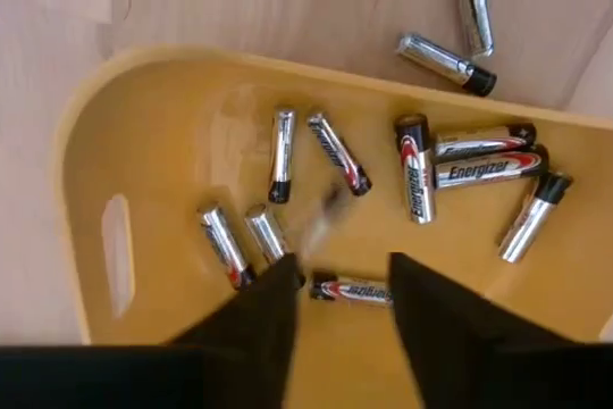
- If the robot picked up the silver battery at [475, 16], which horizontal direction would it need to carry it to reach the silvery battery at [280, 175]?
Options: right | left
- left
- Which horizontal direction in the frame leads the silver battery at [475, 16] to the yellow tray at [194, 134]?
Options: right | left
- left
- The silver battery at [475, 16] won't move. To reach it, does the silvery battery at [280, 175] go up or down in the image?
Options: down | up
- up
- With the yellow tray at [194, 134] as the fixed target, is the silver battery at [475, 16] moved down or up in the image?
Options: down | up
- down
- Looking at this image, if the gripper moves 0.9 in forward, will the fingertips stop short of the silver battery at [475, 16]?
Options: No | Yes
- Yes
